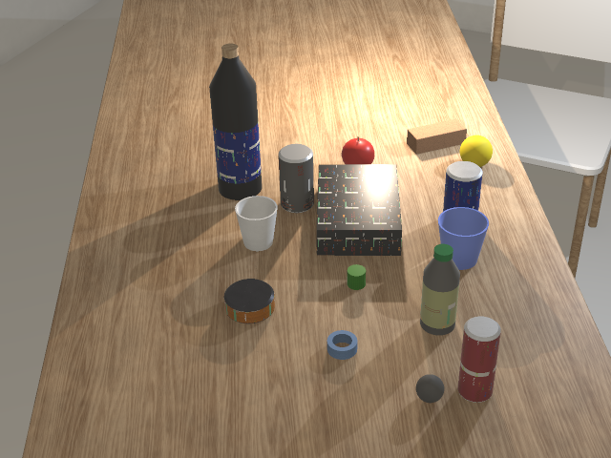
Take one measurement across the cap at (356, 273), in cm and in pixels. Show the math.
Actual size ≈ 4.3 cm
Edge pixels: (356, 264), (356, 289)
Size in pixels = 289 - 264 = 25 px
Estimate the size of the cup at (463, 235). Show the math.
Actual size ≈ 11.2 cm
Edge pixels: (463, 207), (463, 269)
Size in pixels = 269 - 207 = 62 px
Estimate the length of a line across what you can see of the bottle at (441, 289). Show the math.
Actual size ≈ 5.6 cm
Edge pixels: (422, 288), (457, 291)
Size in pixels = √((457 - 422)² + (291 - 288)²) = 35 px
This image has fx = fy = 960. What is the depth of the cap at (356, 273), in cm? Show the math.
Distance from the camera = focal length · actual size / size in pixels = 960 · 4.3 / 25 = 165.1 cm
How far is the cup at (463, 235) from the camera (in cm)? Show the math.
Distance from the camera = focal length · actual size / size in pixels = 960 · 11.2 / 62 = 173.4 cm
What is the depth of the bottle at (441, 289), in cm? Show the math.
Distance from the camera = focal length · actual size / size in pixels = 960 · 5.6 / 35 = 153.6 cm
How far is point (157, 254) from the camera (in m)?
1.768
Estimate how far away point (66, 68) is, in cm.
416.0
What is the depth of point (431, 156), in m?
2.021
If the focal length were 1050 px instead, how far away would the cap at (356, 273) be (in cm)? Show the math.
Distance from the camera = focal length · actual size / size in pixels = 1050 · 4.3 / 25 = 180.6 cm
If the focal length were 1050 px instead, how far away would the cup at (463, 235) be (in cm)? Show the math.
Distance from the camera = focal length · actual size / size in pixels = 1050 · 11.2 / 62 = 189.7 cm
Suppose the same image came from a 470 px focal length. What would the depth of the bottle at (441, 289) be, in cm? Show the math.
Distance from the camera = focal length · actual size / size in pixels = 470 · 5.6 / 35 = 75.2 cm
